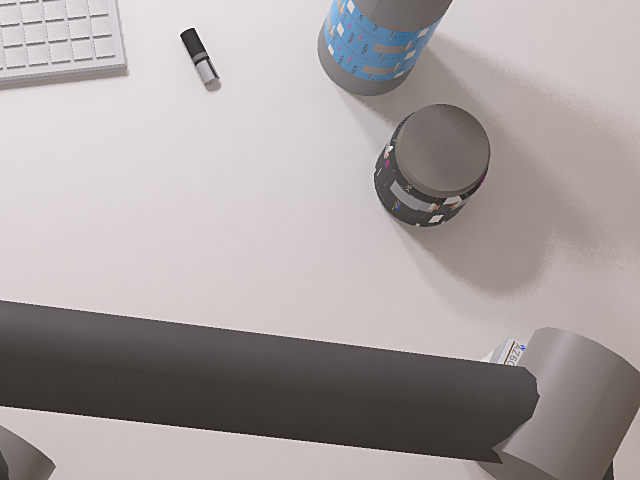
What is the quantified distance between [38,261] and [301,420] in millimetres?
536

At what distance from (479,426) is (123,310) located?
1.736 ft

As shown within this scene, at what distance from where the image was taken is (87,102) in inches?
63.65

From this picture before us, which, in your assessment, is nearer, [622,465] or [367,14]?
[367,14]

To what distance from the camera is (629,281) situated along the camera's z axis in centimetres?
165.2

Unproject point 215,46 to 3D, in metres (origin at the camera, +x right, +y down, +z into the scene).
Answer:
(-0.091, -0.169, 1.648)

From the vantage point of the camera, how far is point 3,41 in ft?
5.253

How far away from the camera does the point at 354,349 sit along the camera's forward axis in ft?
3.663

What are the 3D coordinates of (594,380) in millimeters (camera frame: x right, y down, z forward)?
(164, 84, 1127)

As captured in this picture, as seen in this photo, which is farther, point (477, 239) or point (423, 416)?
point (477, 239)

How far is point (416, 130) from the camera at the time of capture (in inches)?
61.15

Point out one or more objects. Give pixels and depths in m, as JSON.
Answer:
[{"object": "jar", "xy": [432, 165], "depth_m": 1.548}]

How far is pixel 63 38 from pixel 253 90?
16.9 cm

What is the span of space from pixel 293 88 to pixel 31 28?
0.231 metres

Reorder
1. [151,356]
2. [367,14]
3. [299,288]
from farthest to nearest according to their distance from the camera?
[299,288] → [367,14] → [151,356]

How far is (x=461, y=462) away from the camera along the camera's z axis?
1.586m

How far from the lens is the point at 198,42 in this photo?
163.2 centimetres

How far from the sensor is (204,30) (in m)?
1.650
